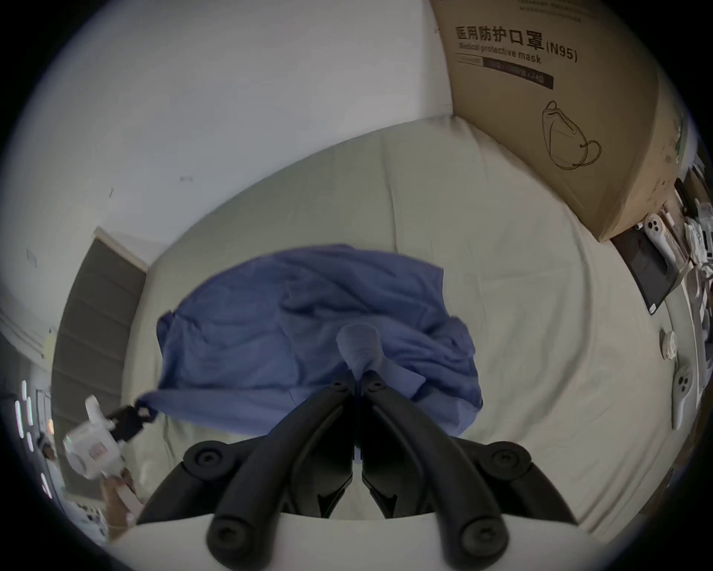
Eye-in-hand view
Check which of pixel column 211, row 375 and pixel column 299, row 223 is farther from the camera. That's pixel column 299, row 223.
Is pixel column 520, row 327 more than 8 centimeters from where the picture was taken? Yes
Who is nearer to the camera, pixel column 444, row 352 or pixel column 357, row 292? Closer: pixel column 444, row 352
Looking at this photo, is pixel column 195, row 183 farther from the camera than pixel column 536, row 222? Yes
